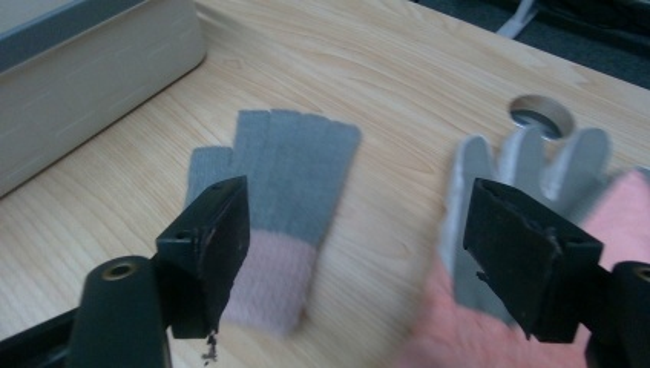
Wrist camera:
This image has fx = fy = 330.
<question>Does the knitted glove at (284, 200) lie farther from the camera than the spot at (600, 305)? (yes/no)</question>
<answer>yes</answer>
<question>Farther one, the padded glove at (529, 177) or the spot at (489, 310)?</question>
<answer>padded glove at (529, 177)</answer>
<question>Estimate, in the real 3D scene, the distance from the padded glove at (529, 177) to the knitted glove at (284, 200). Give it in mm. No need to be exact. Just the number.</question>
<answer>148</answer>
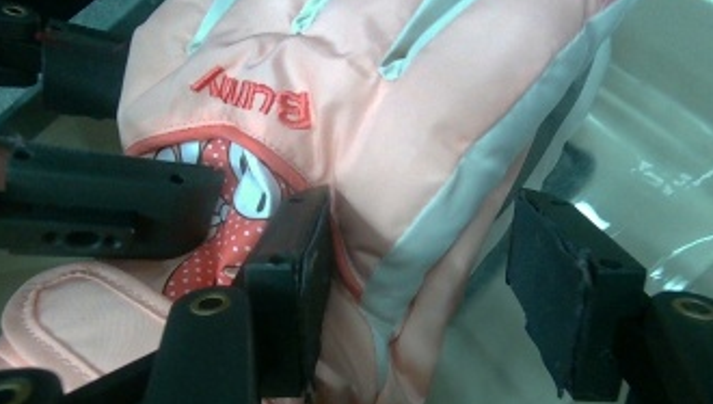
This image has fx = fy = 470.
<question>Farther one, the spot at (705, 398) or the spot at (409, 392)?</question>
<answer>spot at (409, 392)</answer>
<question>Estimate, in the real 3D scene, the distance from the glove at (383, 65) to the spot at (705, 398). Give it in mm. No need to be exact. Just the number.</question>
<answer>68</answer>
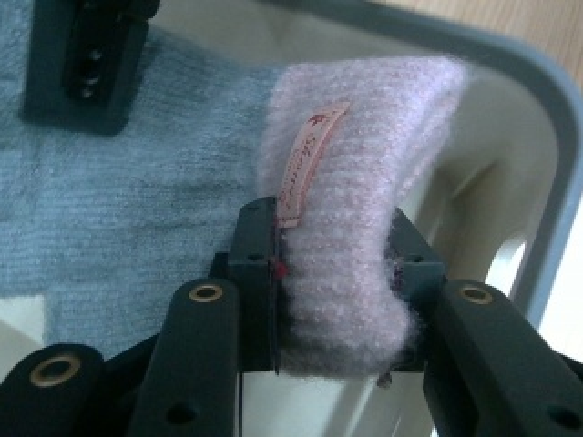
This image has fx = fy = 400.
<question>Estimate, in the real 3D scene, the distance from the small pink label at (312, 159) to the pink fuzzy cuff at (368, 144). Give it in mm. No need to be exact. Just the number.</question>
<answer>14</answer>
